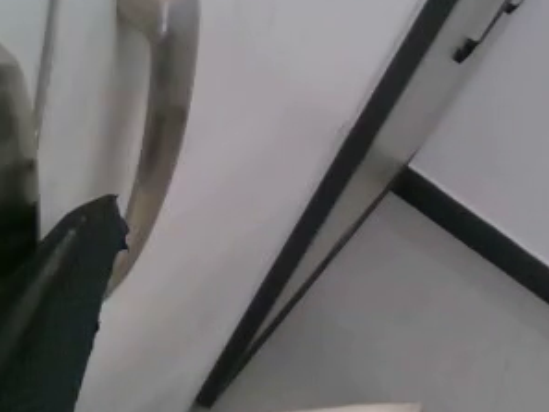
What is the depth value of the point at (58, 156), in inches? 7.0 in
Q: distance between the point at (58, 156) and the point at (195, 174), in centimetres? 9.6 cm
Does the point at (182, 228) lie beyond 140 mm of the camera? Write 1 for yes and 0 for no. 1
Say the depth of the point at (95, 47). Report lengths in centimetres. 16.8 cm
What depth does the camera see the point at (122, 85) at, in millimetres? 189 mm
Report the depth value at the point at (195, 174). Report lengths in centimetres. 27.1 cm
